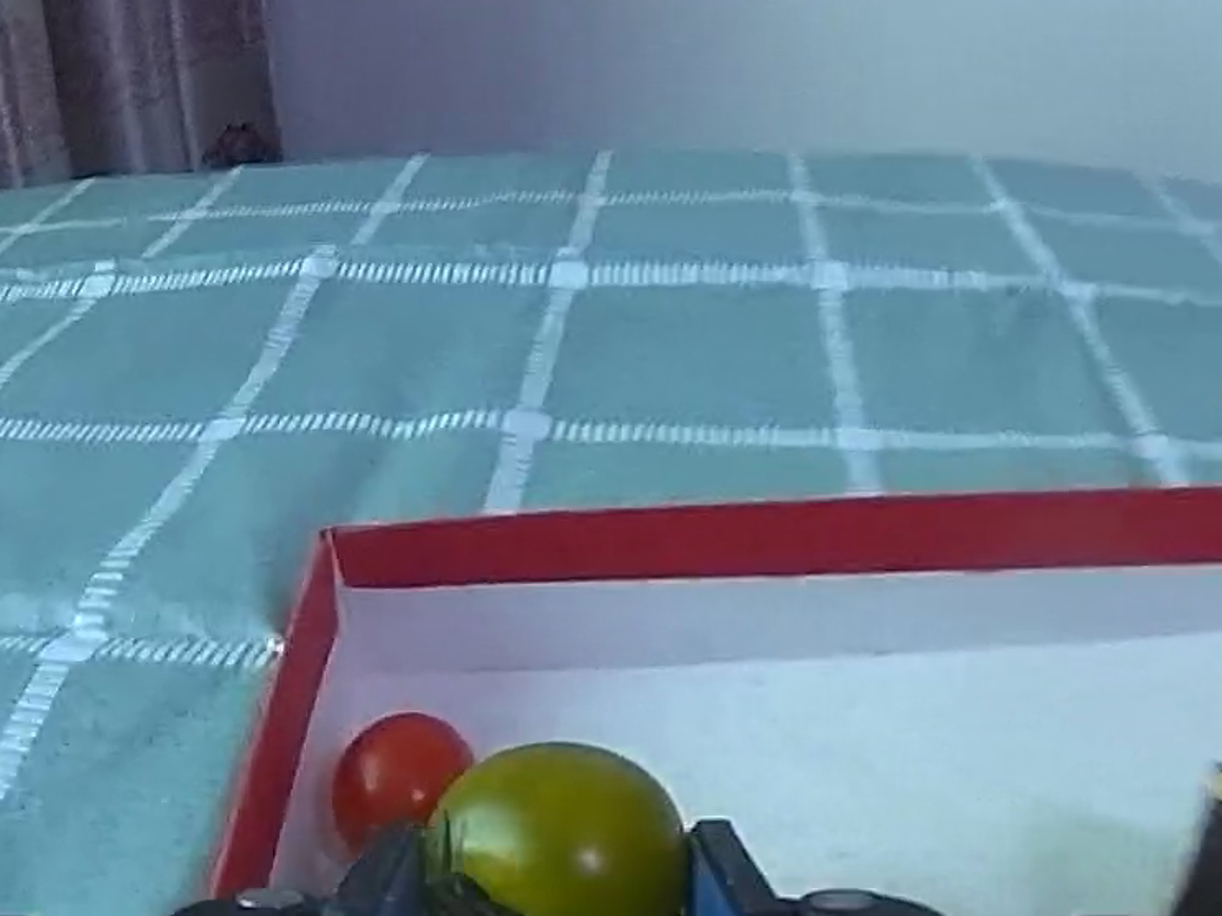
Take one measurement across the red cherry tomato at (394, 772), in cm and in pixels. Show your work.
True size ~ 2.6 cm
Endpoints: (329, 806), (462, 738)
Apparent size = sqrt((462 - 329)**2 + (806 - 738)**2) = 149 px
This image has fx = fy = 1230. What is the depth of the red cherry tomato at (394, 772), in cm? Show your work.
Distance from the camera = focal length * true size / apparent size = 1230 * 2.6 / 149 = 21.5 cm
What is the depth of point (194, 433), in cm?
35.4
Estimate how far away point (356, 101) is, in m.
1.249
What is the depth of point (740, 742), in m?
0.233
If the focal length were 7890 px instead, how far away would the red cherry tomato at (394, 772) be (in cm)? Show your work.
Distance from the camera = focal length * true size / apparent size = 7890 * 2.6 / 149 = 137.7 cm
